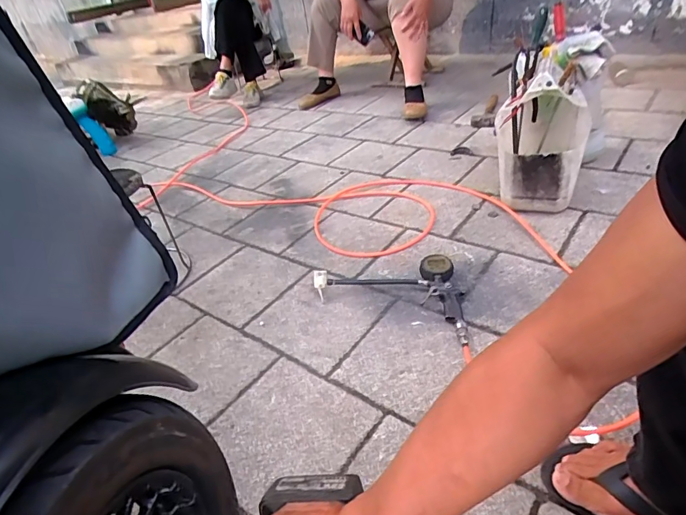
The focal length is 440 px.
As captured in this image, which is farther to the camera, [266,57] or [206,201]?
[266,57]

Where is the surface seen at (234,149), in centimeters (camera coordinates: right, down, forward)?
(-44.5, -44.3, 180.6)

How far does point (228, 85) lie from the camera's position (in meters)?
2.13

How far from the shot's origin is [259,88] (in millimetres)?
2321

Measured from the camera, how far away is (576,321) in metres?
0.31

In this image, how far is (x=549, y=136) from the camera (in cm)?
113.3

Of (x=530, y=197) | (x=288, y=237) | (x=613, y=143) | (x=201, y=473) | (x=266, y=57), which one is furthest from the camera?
(x=266, y=57)

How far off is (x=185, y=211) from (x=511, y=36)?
1795mm

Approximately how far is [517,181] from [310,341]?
652 mm

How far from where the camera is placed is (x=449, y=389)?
37.3 centimetres

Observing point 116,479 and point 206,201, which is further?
point 206,201

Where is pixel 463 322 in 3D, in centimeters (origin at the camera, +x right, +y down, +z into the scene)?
(23.7, 12.7, 86.6)

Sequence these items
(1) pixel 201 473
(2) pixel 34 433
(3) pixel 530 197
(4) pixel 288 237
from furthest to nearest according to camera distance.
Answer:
(4) pixel 288 237
(3) pixel 530 197
(1) pixel 201 473
(2) pixel 34 433

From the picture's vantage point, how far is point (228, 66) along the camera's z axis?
2.15 meters

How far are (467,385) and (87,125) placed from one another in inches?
80.99

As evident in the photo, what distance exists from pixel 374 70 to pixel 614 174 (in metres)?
1.47

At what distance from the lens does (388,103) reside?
203.8 centimetres

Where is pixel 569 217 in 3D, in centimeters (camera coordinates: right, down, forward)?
(56.0, -9.9, 109.2)

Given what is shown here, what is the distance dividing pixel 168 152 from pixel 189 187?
40.4 centimetres

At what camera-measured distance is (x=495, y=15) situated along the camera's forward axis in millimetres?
2223

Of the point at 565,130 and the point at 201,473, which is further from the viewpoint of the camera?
the point at 565,130

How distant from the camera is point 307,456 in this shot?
692 millimetres

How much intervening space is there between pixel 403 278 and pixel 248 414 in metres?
0.44
